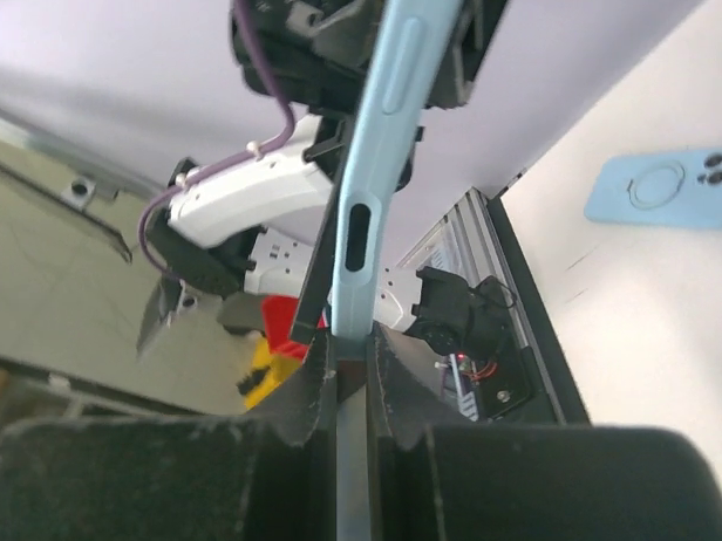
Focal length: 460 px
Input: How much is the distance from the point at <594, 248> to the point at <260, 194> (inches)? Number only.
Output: 15.2
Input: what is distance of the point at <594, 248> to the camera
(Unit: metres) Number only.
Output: 0.527
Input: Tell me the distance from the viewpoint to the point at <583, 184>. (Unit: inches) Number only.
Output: 23.0
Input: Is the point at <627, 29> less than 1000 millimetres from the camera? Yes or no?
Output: Yes
